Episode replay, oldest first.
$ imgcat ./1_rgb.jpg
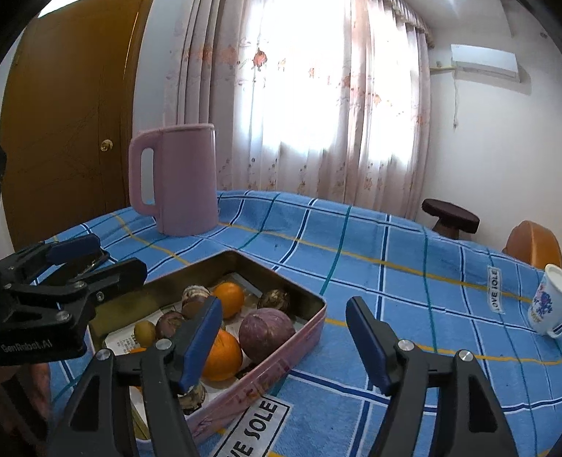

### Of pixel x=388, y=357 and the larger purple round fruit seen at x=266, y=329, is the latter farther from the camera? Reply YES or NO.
YES.

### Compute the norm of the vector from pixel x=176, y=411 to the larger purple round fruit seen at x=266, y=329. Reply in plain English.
It's about 4.6 inches.

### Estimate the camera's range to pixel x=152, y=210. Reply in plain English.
The depth is 15.3 inches.

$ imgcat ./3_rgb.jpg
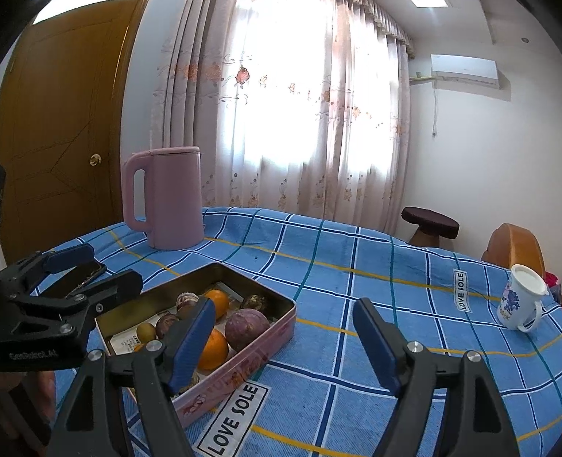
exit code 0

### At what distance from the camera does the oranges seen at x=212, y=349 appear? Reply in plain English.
Roughly 7.2 inches.

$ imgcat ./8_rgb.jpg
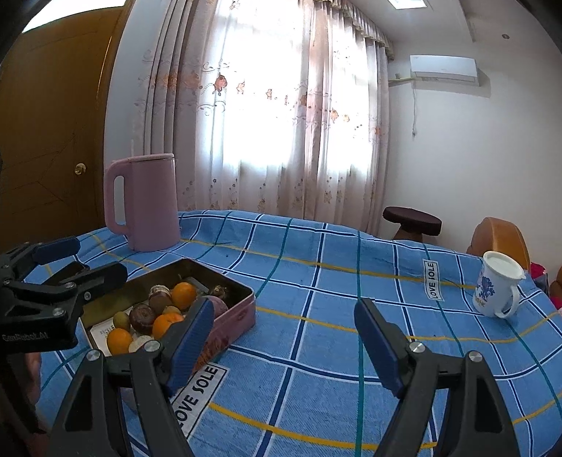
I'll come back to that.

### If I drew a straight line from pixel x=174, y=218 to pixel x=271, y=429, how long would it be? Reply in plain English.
18.5 inches or so.

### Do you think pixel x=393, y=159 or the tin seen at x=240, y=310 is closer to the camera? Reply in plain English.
The tin seen at x=240, y=310, I think.

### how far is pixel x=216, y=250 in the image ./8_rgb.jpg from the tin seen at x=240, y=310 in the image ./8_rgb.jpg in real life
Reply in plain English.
Best guess: 9.9 inches.

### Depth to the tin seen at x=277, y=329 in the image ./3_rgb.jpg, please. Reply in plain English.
I'd estimate 8.3 inches.

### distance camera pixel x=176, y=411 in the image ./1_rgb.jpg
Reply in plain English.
1.7 inches or so.

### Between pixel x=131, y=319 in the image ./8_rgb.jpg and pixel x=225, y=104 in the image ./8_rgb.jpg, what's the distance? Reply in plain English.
Best guess: 45.0 inches.

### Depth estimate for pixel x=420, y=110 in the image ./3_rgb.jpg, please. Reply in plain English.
Roughly 75.8 inches.

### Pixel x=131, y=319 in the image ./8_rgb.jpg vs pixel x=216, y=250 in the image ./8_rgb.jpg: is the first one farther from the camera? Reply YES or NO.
NO.

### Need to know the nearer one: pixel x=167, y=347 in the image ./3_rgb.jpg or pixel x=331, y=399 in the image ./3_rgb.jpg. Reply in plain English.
That would be pixel x=167, y=347 in the image ./3_rgb.jpg.

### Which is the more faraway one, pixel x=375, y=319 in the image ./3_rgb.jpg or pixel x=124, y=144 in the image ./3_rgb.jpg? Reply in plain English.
My answer is pixel x=124, y=144 in the image ./3_rgb.jpg.

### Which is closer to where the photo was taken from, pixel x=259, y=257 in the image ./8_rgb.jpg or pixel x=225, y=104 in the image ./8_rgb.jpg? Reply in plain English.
Pixel x=259, y=257 in the image ./8_rgb.jpg is closer to the camera.

